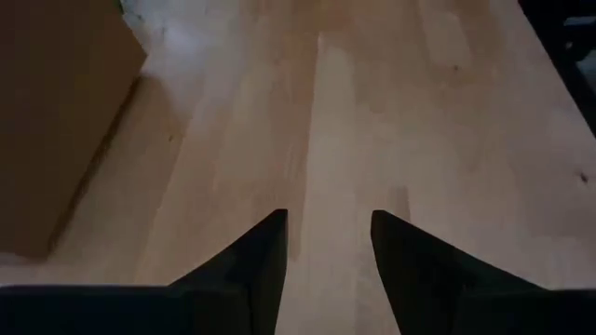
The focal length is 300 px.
Q1. In terms of depth, which comes first from the camera: pixel (346, 19) or pixel (101, 234)?
A1. In this photo, of pixel (346, 19) and pixel (101, 234), the one closer to the camera is pixel (101, 234).

Q2. From where this photo was taken, how far away is pixel (355, 126)?
A2. The depth of pixel (355, 126) is 291 mm.

Q3. How far from the camera would you say pixel (61, 43) is?
A3. Judging by eye, pixel (61, 43) is 239 mm from the camera.

Q4. From the camera's point of view, is pixel (417, 33) more than 500 mm away? True or false?
A4. False

Q5. Report the depth value at pixel (131, 67).
A5. The estimated depth of pixel (131, 67) from the camera is 329 mm.

Q6. Between pixel (61, 43) and pixel (417, 33), how far is it?
A6. Going straight from pixel (417, 33) to pixel (61, 43) covers 360 mm.

Q7. How far is pixel (317, 236) from where the picture was taken?
A7. Pixel (317, 236) appears at a camera distance of 232 mm.

